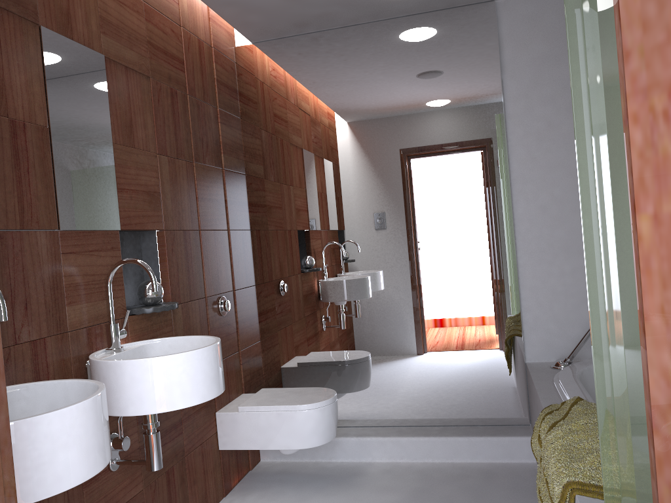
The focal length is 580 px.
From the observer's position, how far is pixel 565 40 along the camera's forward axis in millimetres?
2912

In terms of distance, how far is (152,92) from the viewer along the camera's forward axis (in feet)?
7.92

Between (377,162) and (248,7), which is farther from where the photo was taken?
(377,162)

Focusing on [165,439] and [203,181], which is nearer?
[165,439]

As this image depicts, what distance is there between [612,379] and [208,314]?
1.91 meters

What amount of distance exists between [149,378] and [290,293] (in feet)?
5.25

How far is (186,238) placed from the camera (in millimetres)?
2595

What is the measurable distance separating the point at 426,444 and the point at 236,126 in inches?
78.2

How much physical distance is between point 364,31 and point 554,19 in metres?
0.97

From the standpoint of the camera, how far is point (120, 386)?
1.71m

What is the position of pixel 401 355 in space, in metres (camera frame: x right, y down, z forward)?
(0.36, 0.56, 3.14)

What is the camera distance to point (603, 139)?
1.13 m

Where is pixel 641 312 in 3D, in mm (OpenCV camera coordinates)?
(251, 50, 477)

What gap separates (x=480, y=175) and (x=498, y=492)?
1525 millimetres

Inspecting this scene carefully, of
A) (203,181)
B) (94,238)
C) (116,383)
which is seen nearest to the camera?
(116,383)

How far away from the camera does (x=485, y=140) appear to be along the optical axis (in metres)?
3.00

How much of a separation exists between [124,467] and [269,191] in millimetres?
1704

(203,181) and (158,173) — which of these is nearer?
(158,173)

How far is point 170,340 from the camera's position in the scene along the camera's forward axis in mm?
2104

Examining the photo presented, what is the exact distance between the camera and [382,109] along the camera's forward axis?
3.12 m

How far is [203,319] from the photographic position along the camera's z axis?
2.69 metres

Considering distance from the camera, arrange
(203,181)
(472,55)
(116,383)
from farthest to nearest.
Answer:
(472,55), (203,181), (116,383)

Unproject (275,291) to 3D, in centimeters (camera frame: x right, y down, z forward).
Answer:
(-34, 23, 330)
